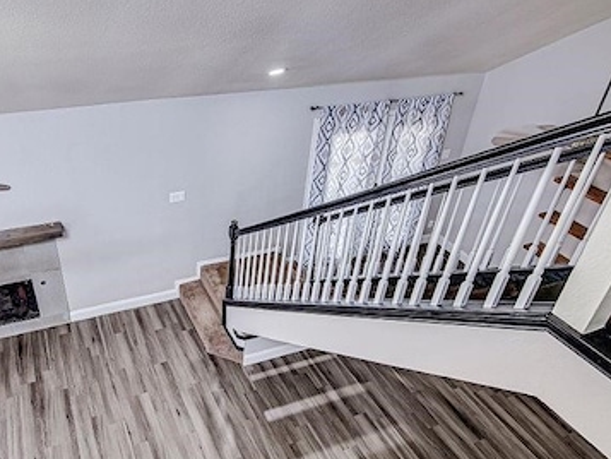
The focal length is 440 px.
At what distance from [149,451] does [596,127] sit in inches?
141

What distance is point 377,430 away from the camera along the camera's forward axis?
394 cm

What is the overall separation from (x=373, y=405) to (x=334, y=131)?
3030 millimetres

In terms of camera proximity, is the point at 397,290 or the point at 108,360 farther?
the point at 108,360

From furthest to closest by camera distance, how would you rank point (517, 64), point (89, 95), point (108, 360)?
point (517, 64) > point (108, 360) > point (89, 95)

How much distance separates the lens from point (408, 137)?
5950mm

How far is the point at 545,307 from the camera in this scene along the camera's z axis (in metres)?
1.78

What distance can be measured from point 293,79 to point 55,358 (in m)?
3.73

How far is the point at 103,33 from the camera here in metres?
2.33

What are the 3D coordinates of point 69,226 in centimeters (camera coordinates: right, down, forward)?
(-246, -3, 419)

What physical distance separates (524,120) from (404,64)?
193cm

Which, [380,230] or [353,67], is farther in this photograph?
[353,67]

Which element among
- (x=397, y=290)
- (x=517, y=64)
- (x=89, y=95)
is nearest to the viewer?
(x=397, y=290)

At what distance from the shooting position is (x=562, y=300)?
1683mm

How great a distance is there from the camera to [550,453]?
4.02m

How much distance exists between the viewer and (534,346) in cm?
176

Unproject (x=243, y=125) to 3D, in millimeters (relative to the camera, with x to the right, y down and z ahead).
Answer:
(-708, -1094, 4766)

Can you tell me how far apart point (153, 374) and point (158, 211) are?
1741 mm

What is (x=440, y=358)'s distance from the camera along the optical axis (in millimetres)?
2186

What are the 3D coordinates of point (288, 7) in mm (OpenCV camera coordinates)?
(-129, -1222, 2577)

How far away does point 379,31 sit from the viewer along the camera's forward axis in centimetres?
335

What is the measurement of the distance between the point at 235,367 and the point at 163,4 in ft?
11.0

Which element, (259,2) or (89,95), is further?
(89,95)
